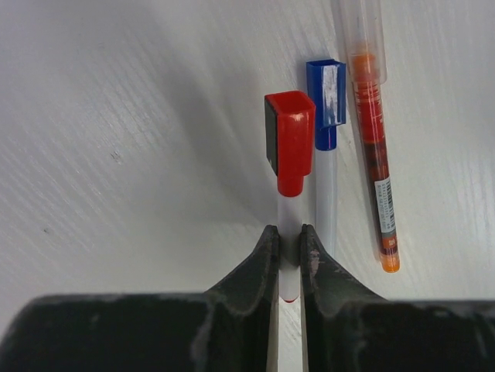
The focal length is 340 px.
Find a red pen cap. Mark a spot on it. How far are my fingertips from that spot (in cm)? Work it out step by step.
Where the fingertips would meet: at (290, 229), depth ≈ 14.9 cm
Red pen cap: at (288, 105), depth ≈ 9.4 cm
Ahead = object depth - fingertip depth = 9.4 - 14.9 = -5.5 cm
Right of the fingertips ≈ 0.0 cm
Down from the fingertips ≈ -4.2 cm
Distance = sqrt(ahead^2 + right^2 + down^2) = sqrt((-5.5)^2 + 0.0^2 + (-4.2)^2) = 6.9 cm
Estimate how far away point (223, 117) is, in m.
0.13
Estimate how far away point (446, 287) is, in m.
0.20
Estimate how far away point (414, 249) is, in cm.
18.1
